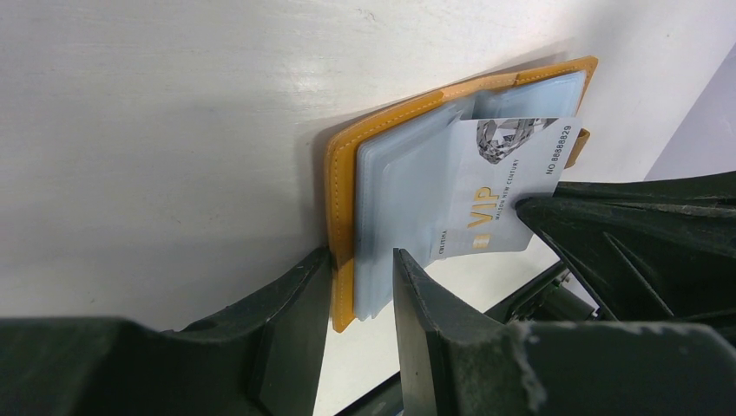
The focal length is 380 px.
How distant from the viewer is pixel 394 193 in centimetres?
14.2

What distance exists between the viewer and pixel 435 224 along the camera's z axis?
0.18 metres

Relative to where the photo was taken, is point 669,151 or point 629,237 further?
point 669,151

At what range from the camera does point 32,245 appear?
8.0cm

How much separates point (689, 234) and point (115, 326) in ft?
0.62

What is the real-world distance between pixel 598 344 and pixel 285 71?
9.2 cm

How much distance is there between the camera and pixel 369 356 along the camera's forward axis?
0.24m

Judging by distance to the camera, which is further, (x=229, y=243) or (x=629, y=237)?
(x=629, y=237)

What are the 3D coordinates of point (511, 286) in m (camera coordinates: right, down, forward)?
(0.144, 0.077, 0.391)

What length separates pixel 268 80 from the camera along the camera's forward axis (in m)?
0.10

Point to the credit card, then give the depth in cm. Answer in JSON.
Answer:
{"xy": [508, 182], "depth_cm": 17.1}

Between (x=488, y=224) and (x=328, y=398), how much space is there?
14.5cm

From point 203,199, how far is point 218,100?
2.8 cm

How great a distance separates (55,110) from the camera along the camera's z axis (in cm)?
7.1

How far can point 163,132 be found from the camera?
8.6cm

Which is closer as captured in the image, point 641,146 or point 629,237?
point 629,237

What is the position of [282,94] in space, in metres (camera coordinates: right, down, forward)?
(-0.024, -0.032, 0.101)

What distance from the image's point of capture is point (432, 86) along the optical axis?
14.0 cm
